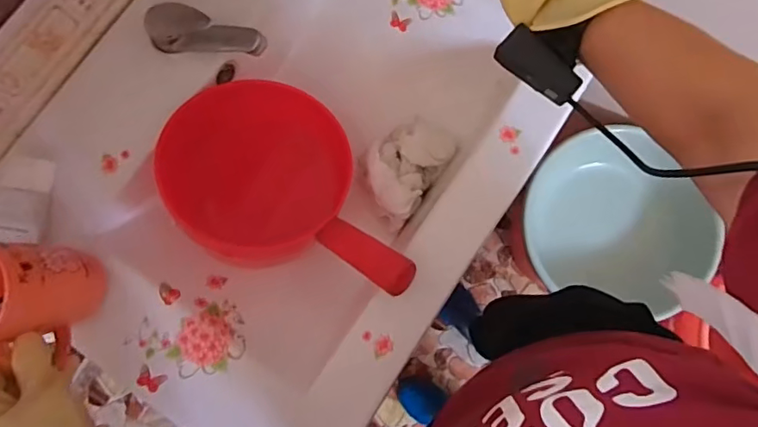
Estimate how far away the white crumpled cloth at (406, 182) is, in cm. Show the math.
Opposite edges: (442, 128), (381, 214)
True size ≈ 12.1 cm
Size in the image = √((442 - 381)² + (214 - 128)²) = 105 px
Focal length ≈ 540 px
Distance = focal length · true size / size in the image = 540 · 12.1 / 105 = 62.2 cm
